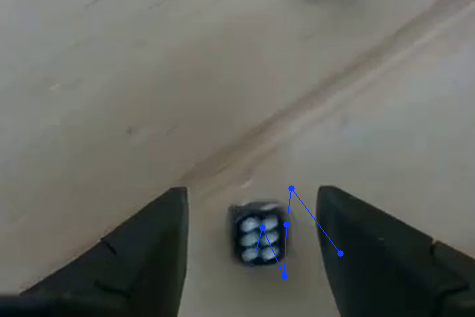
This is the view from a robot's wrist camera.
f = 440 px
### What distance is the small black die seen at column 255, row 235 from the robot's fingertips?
9 millimetres

